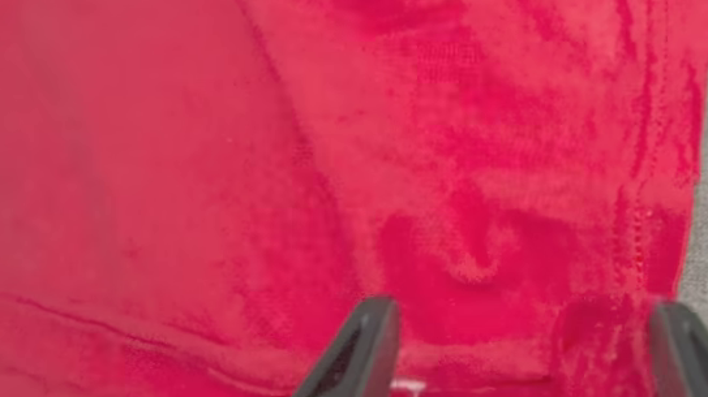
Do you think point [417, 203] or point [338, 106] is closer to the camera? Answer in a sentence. It looks like point [417, 203] is nearer.
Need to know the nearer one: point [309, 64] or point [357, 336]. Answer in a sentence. Point [357, 336] is in front.
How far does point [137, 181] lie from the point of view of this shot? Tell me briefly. Depth: 8.8 inches.
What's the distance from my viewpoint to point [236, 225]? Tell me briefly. Looks like 7.9 inches.
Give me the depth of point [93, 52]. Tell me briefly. About 10.5 inches.
